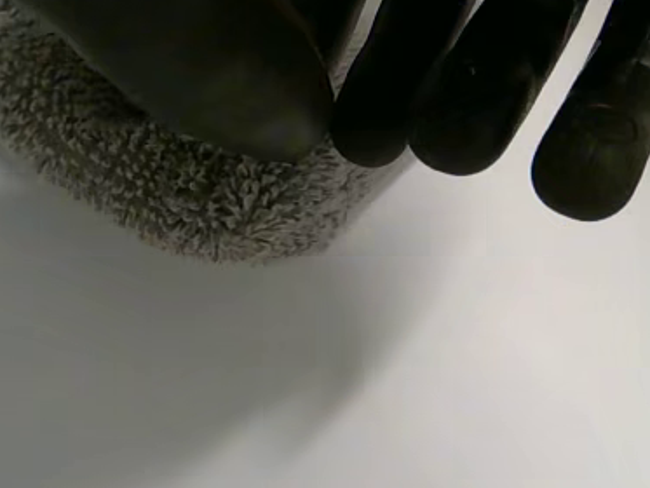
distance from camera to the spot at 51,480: 13.2 centimetres
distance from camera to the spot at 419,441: 19.1 centimetres
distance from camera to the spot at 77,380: 14.4 centimetres
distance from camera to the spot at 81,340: 14.9 centimetres
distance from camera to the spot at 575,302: 27.5 centimetres
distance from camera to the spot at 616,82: 10.8 centimetres
